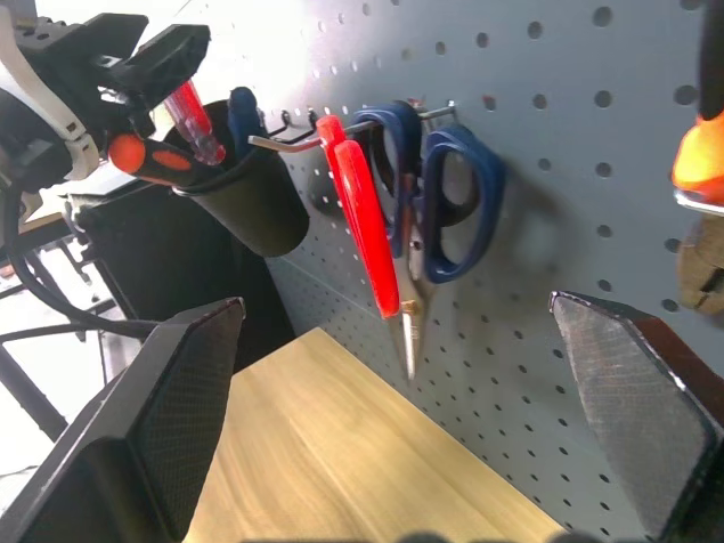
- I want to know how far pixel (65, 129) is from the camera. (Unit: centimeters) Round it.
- 21 cm
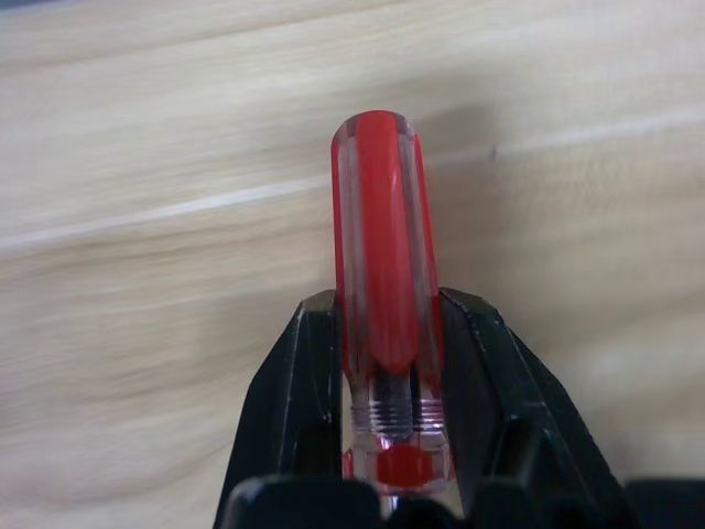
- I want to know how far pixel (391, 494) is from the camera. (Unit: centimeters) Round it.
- 8 cm
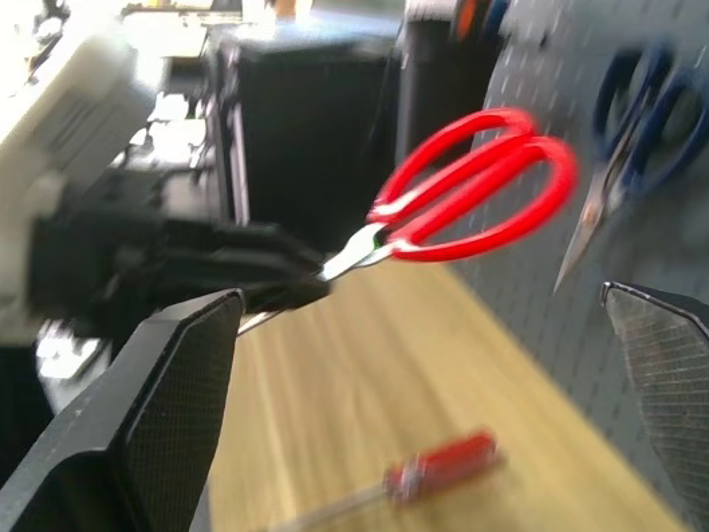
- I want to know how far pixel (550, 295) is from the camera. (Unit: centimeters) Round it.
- 43 cm
